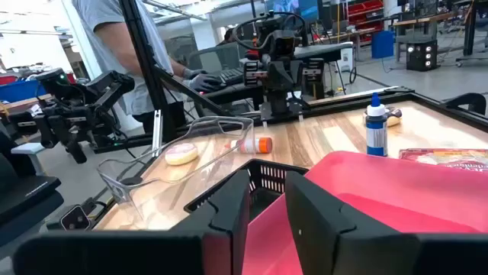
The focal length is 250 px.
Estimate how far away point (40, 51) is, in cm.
309.9
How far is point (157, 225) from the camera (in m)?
0.40
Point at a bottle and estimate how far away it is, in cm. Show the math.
Pixel: (377, 118)
Edges: (366, 124), (386, 124)
Apparent span = 386 - 366 = 20 px
Real span ≈ 2.8 cm
Depth = focal length · real span / apparent span = 250 · 2.8 / 20 = 35.0 cm
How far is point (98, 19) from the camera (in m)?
0.80
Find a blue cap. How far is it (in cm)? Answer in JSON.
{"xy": [375, 101], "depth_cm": 35.1}
